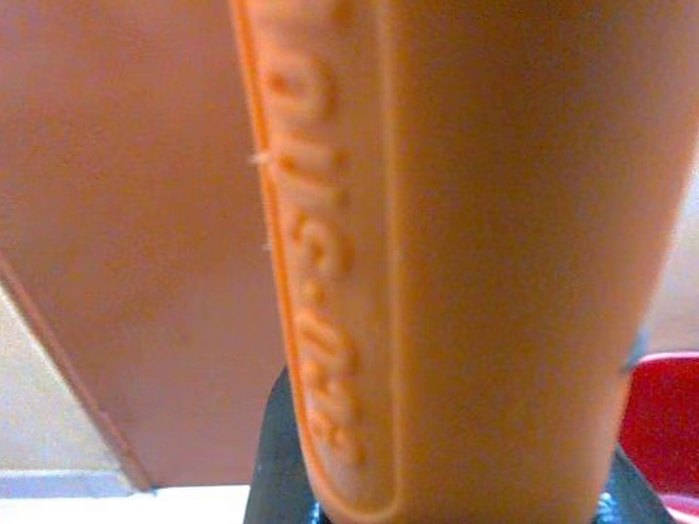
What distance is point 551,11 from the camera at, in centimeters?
around 4.0cm
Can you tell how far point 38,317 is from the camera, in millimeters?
around 902mm
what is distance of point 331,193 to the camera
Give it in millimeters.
around 53mm
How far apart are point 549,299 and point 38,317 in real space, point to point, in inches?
around 39.9in
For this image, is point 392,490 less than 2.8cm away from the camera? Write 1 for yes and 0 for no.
0
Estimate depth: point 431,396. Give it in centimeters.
around 5.7cm
